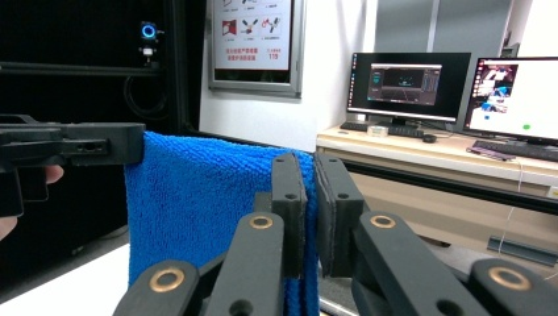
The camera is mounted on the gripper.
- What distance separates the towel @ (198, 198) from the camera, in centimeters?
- Roughly 16.0 cm from the viewpoint.
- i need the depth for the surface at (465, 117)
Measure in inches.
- About 57.0 in.
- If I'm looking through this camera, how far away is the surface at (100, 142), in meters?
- Maybe 0.163 m.
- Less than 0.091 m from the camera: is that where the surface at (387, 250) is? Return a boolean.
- True
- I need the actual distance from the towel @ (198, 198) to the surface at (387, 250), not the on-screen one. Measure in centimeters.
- It comes to 12.0 cm.
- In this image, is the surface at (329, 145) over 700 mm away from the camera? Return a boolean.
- True
